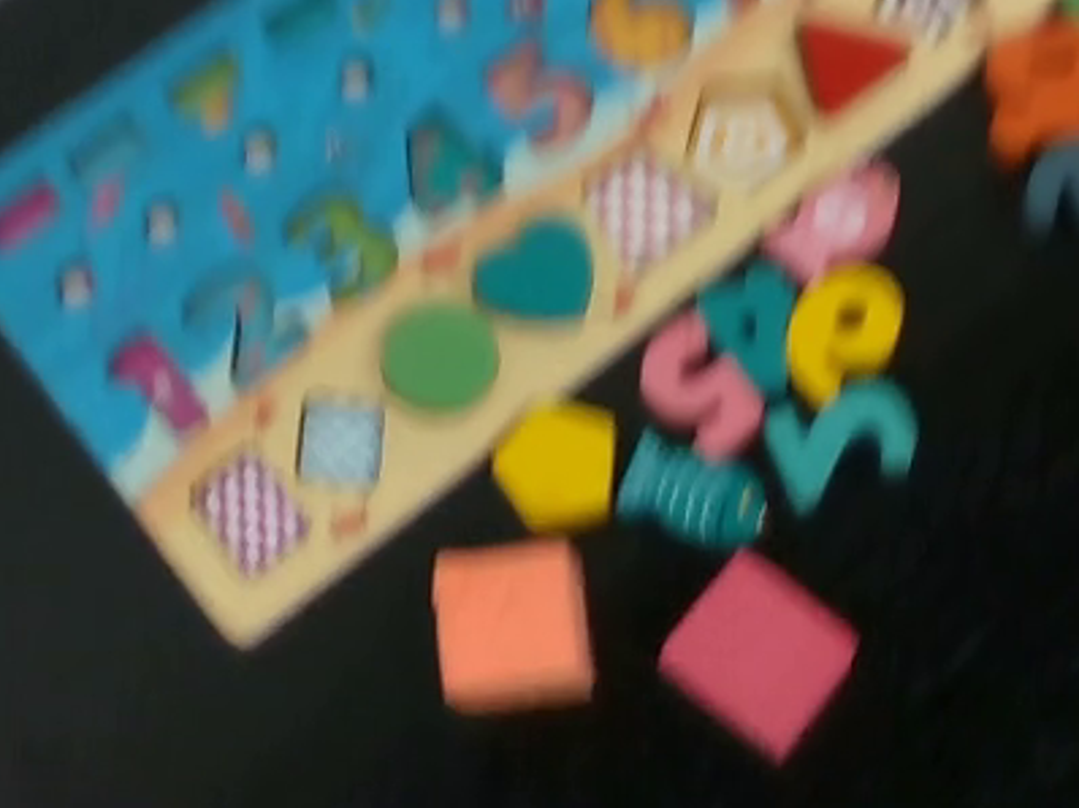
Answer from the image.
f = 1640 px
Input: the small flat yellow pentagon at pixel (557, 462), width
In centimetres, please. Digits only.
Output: 3.5
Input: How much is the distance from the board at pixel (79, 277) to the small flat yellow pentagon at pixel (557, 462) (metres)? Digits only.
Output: 0.166
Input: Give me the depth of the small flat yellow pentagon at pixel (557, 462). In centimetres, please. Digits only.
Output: 47.2
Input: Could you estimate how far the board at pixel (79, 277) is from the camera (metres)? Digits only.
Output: 0.518
